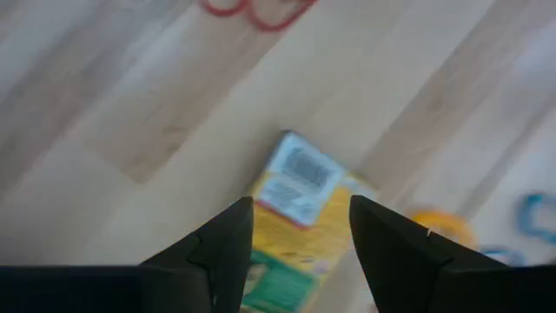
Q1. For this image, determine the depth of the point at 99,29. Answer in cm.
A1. I'd say 13.2 centimetres.

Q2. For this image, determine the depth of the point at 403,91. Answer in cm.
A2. I'd say 18.1 centimetres.

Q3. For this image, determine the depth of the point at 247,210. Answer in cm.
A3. I'd say 9.0 centimetres.

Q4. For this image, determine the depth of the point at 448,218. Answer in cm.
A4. I'd say 20.7 centimetres.

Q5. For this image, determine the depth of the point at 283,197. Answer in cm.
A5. I'd say 15.8 centimetres.

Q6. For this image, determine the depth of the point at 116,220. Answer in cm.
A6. I'd say 14.6 centimetres.

